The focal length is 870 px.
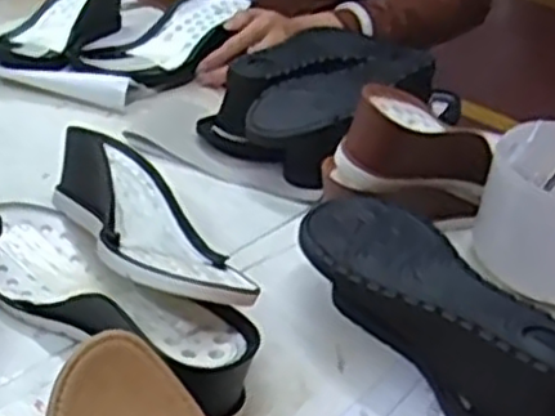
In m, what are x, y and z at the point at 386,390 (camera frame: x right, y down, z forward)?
(0.068, 0.114, 0.537)

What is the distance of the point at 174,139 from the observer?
2.512ft

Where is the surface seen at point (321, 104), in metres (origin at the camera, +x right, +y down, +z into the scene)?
(0.035, -0.083, 0.718)

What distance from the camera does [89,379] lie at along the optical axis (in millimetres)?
411

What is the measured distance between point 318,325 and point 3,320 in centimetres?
20.7

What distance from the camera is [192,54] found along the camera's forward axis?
2.960ft

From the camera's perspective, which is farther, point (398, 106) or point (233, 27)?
point (233, 27)

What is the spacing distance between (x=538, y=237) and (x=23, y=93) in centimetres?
48.2

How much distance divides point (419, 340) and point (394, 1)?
1.917 ft

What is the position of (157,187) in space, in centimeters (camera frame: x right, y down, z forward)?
(-8.5, -1.5, 61.7)

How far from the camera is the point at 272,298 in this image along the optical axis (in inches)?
23.46

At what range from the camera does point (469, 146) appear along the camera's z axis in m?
0.647

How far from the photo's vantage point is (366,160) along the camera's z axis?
0.629 meters

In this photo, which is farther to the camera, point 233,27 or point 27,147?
point 233,27

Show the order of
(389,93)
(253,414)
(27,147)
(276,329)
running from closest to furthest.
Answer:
(253,414)
(276,329)
(389,93)
(27,147)

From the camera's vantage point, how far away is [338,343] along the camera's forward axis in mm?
570

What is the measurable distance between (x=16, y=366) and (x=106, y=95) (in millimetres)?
347

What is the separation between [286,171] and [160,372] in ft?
1.105

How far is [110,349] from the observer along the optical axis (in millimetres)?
423

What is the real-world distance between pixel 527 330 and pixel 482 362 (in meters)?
0.031

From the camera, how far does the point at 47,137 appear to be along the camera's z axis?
74.7 centimetres

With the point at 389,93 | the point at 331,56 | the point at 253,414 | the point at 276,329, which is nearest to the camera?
the point at 253,414

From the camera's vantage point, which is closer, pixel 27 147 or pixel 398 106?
pixel 398 106
